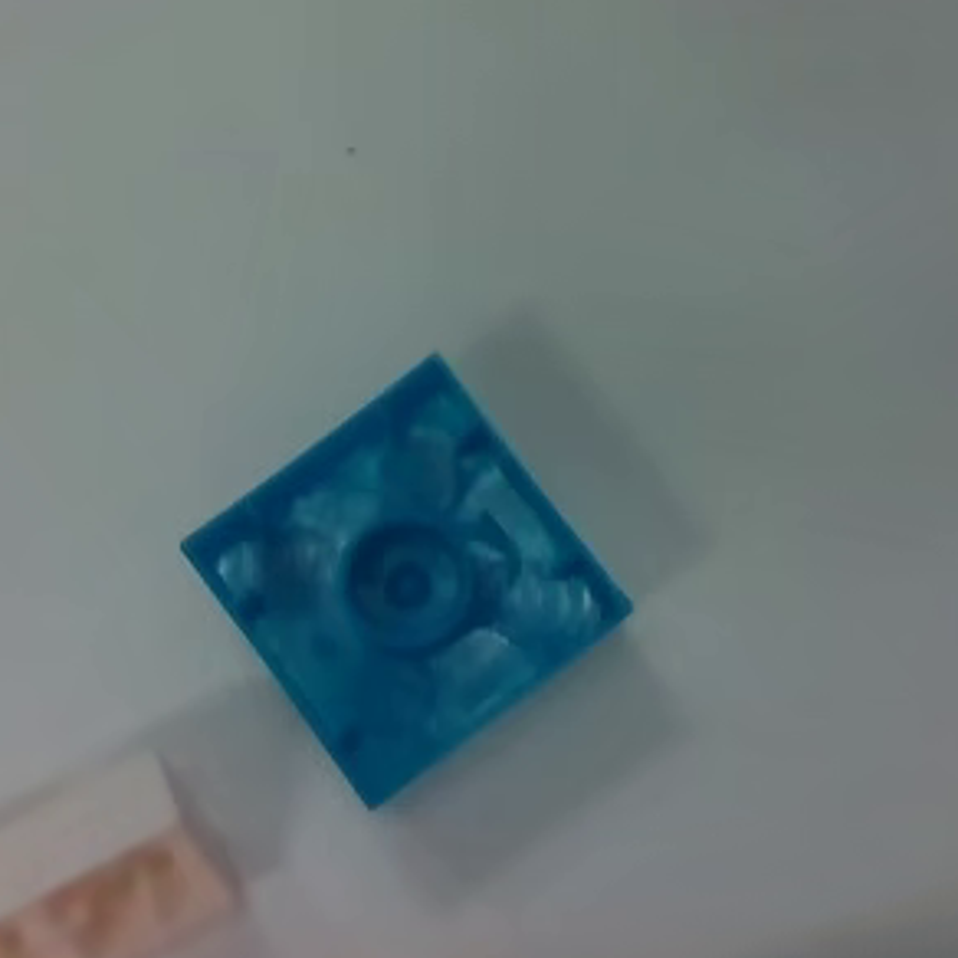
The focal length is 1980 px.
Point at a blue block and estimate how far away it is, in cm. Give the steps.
Position in the image: (401, 575)
Endpoints: (309, 451), (501, 709)
Span in the image = sqrt((501 - 309)^2 + (709 - 451)^2) = 322 px
True span: about 3.0 cm
Distance from the camera = focal length * true span / span in the image = 1980 * 3.0 / 322 = 18.4 cm
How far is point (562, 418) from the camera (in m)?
0.197
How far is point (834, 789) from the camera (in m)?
0.188
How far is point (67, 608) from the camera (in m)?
0.195
